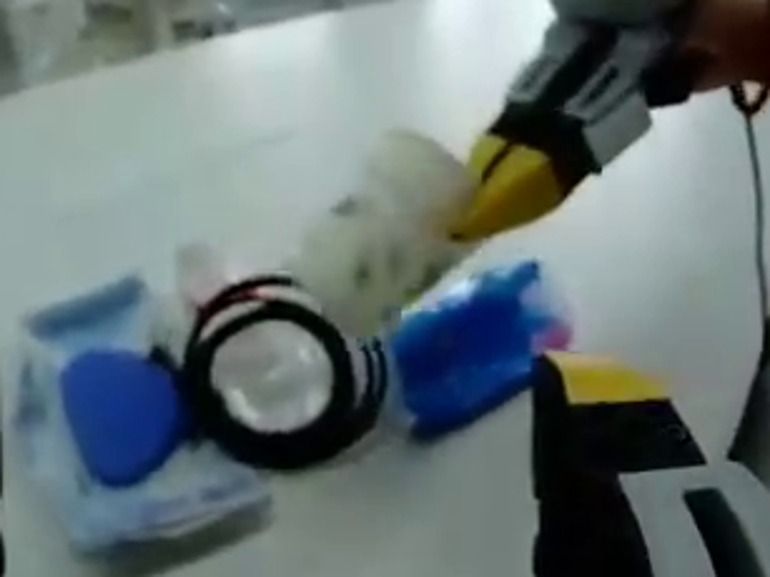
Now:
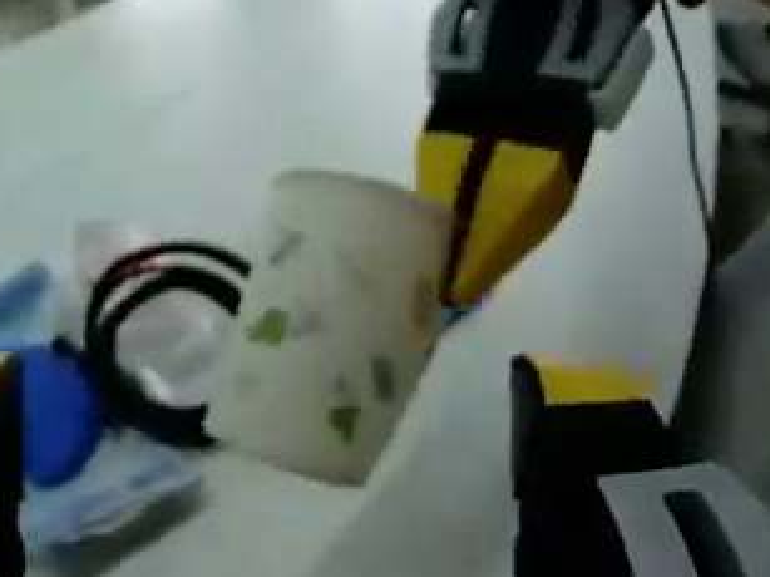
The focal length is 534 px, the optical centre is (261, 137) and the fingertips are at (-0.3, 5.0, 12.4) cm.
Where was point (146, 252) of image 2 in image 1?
[250, 282]
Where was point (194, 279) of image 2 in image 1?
[293, 313]
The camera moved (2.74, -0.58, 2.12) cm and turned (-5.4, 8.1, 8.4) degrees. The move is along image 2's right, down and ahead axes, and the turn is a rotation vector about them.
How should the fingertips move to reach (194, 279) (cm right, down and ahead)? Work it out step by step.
Same point in image 1: (293, 313)
Lens distortion: too large to triangulate
Depth ≈ 27.6 cm
Right of the camera ≈ -3.6 cm
Down from the camera ≈ 7.6 cm
From the fingertips = (right, down, depth) − fingertips = (-3.6, 7.6, 27.6) − (-0.3, 5.0, 12.4) = (-3.3, 2.6, 15.2) cm
Between the fingers? no
